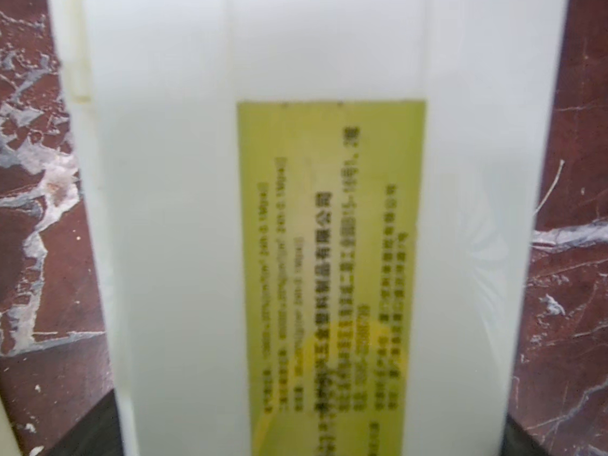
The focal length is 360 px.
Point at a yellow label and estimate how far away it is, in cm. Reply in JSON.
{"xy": [329, 157], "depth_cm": 5.8}
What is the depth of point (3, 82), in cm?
14.8
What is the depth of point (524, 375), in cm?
19.3
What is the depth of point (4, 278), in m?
0.16
